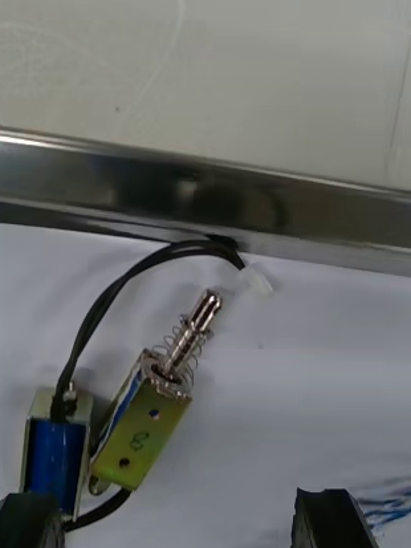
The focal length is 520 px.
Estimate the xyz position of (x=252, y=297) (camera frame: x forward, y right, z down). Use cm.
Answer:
(13.5, 1.2, 0.6)

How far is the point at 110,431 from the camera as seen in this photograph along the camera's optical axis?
13.0cm

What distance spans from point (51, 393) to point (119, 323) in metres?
0.026

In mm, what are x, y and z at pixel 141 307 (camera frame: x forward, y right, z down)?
(131, -16, 8)

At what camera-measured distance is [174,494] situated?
0.149 metres

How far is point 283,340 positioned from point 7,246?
7.4 centimetres

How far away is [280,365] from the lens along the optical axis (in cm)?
14.1

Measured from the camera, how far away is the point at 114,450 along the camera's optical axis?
0.429ft

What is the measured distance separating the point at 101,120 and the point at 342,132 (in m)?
0.058

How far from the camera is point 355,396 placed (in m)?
0.147

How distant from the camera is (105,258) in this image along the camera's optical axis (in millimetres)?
126

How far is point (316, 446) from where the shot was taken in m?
0.151

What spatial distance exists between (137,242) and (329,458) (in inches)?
3.32

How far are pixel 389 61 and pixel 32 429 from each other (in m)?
0.123

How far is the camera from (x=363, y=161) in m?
0.130

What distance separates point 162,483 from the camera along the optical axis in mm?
148

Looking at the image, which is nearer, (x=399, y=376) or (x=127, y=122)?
(x=127, y=122)

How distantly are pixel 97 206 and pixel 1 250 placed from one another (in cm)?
3.9

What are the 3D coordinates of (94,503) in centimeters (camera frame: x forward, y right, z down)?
(14.7, -3.1, 6.5)

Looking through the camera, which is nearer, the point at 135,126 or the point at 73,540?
the point at 135,126

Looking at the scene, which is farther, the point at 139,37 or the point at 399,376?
the point at 399,376
